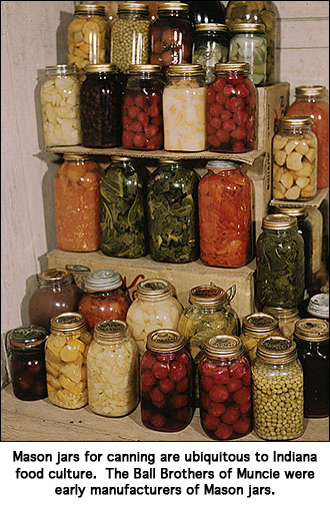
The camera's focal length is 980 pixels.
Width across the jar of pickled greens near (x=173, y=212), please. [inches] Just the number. 3.7
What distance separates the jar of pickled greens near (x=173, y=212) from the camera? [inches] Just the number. 73.1
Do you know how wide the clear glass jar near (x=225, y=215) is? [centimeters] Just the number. 9.7
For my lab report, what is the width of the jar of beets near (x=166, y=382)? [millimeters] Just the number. 89
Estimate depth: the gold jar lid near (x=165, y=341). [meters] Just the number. 1.671
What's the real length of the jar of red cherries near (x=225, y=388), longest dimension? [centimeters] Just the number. 17.5
